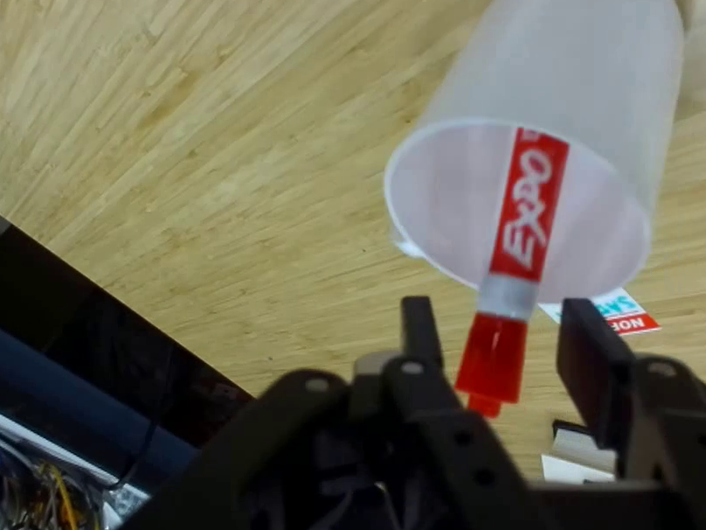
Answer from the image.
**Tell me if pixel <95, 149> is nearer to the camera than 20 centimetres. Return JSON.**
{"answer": false}

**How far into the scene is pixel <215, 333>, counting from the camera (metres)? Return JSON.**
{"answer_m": 0.599}

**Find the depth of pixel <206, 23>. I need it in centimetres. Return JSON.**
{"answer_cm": 27.7}

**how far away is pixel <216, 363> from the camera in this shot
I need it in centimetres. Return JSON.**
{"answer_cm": 67.7}

